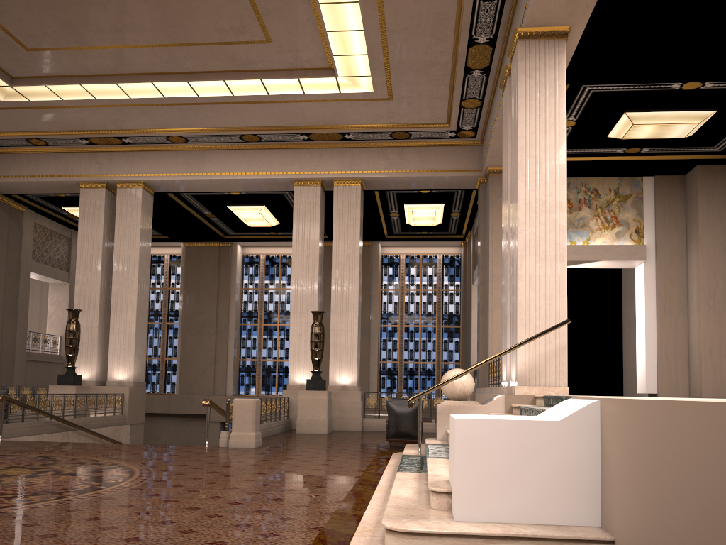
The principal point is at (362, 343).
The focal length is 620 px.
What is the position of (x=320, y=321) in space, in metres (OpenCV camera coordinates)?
(-0.99, -0.52, 14.40)

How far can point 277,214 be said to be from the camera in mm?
19926

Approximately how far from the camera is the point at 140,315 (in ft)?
54.1

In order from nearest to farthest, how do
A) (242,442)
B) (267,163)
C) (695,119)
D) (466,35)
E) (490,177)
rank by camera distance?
(242,442) → (466,35) → (695,119) → (490,177) → (267,163)

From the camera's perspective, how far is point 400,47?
37.9 ft

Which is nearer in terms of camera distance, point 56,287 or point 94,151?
point 94,151

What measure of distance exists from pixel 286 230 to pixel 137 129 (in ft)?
23.3

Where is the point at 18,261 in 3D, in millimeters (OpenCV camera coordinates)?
(-10361, -2484, 18764)

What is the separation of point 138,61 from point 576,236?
34.7ft

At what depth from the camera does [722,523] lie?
2.38m

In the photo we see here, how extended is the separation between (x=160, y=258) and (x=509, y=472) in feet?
72.7

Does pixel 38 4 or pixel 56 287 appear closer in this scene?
pixel 38 4

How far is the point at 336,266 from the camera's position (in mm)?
15825

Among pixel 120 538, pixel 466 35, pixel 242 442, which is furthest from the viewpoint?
pixel 466 35

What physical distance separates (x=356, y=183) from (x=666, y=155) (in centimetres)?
732

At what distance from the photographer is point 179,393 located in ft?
75.0

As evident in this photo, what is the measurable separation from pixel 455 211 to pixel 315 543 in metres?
16.3

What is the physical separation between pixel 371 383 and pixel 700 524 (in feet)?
64.9

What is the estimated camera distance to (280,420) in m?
14.5

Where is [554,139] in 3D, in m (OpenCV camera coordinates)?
(2.79, -2.97, 9.08)

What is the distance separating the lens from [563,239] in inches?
352

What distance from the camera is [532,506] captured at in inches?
159
